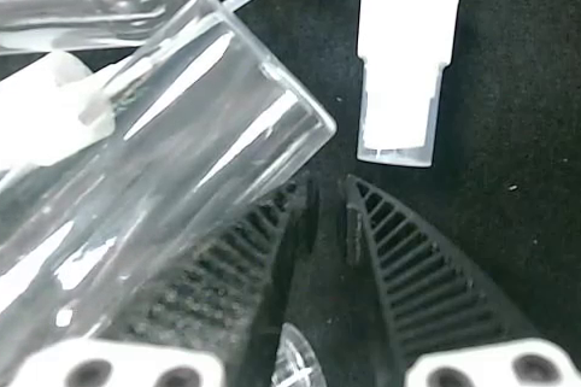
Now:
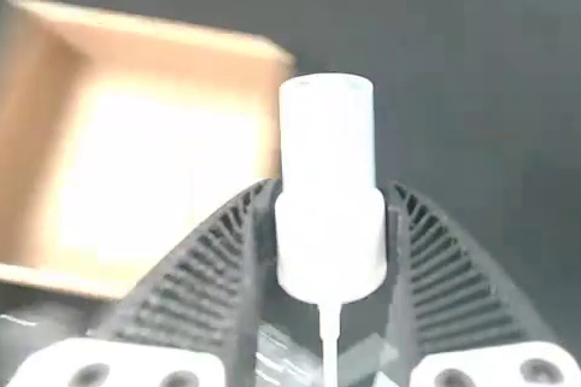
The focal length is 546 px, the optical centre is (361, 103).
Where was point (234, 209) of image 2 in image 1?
on the gripper
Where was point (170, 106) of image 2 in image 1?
out of view
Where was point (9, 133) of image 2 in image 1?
out of view
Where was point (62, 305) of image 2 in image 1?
out of view
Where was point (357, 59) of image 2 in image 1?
out of view
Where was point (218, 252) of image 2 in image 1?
on the gripper
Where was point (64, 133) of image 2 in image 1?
out of view
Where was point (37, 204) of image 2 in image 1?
out of view
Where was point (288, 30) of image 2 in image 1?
out of view
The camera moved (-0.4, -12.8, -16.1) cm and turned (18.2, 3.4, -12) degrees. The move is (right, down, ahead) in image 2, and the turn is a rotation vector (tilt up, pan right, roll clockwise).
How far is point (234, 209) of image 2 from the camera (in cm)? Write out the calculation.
Same point in image 1: it moves with the camera, so can't triangulate
Depth ≈ 11.6 cm
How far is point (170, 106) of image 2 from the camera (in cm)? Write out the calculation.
Same point in image 1: out of view, so can't triangulate
Depth ≈ 35.4 cm
